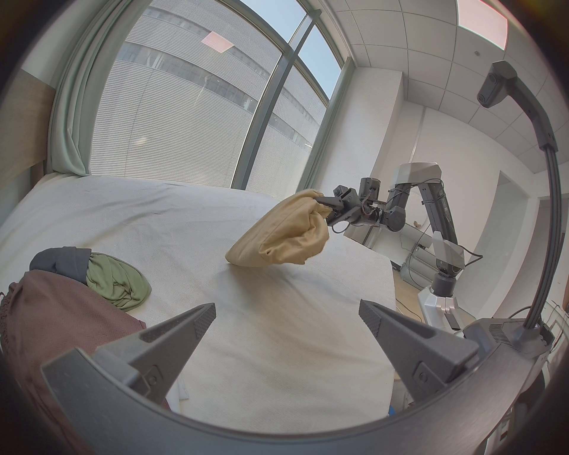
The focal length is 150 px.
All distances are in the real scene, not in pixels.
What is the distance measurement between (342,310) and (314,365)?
0.202m

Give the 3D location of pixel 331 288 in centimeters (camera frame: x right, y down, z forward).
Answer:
(15.5, 19.8, 47.0)

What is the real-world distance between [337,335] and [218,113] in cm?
160.0

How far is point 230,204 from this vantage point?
0.909m

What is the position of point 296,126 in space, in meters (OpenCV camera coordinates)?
(0.149, -1.264, 1.702)

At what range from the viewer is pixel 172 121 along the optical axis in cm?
83.6

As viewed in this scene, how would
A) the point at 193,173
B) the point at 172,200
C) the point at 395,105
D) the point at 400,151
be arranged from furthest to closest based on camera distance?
the point at 400,151 > the point at 395,105 > the point at 193,173 > the point at 172,200

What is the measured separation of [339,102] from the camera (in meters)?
1.778

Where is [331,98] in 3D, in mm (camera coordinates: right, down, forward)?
(690, -1885, 1762)

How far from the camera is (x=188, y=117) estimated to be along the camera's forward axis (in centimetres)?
90.6

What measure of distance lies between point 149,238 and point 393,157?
3107 mm

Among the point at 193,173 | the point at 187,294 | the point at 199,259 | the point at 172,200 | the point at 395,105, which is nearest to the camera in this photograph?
the point at 187,294

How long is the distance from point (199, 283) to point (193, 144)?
4.073 ft

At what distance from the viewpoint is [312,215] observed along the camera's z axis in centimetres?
28.4

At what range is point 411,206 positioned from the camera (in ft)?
6.719

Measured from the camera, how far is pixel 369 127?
1.709 metres

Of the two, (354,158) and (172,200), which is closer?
(172,200)

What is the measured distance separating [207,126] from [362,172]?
1886mm

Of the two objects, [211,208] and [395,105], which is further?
[395,105]

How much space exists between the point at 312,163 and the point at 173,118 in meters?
1.713

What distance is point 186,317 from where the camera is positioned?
0.223 feet

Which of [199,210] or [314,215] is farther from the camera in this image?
[199,210]

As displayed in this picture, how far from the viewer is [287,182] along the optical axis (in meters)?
2.100
